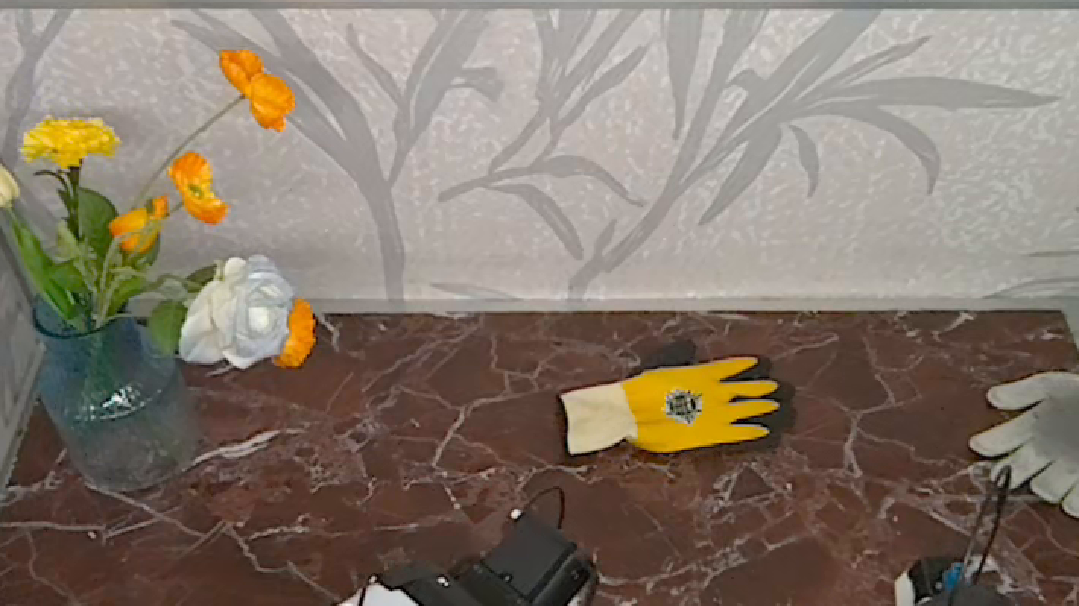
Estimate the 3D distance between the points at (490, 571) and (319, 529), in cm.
37.8
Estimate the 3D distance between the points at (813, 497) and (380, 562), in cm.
41.8
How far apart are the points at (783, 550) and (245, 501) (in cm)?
51.3
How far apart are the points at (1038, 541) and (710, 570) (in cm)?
31.3
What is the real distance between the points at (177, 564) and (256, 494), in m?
0.097
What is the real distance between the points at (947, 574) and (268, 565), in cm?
59.7
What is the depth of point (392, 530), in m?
1.054
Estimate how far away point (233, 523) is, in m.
1.057
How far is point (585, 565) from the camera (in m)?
0.736
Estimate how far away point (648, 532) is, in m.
1.052
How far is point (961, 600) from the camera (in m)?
0.628
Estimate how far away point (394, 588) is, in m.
0.638
